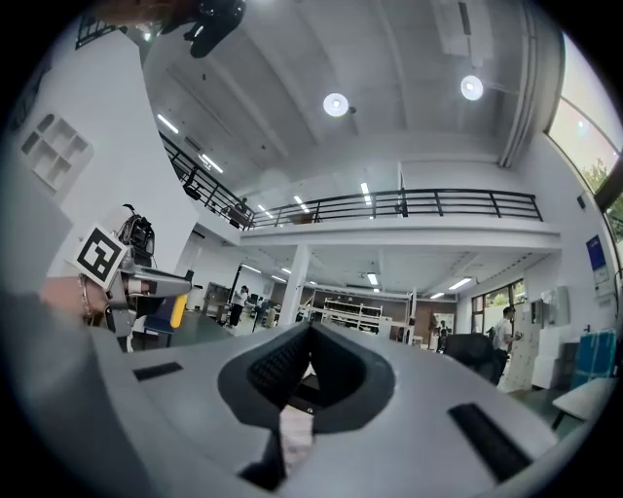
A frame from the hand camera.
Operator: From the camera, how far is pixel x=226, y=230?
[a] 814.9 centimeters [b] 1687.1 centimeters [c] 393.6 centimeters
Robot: c
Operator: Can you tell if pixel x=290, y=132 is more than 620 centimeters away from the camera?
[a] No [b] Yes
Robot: a
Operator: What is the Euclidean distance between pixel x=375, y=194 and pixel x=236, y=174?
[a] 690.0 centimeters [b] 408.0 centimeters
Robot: a
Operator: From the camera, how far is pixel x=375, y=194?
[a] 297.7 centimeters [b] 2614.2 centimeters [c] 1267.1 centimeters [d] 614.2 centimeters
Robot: a
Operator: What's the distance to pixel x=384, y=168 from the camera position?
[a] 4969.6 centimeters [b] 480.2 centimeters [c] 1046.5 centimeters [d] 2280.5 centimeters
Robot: b
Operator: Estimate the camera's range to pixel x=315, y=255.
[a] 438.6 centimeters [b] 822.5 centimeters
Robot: a
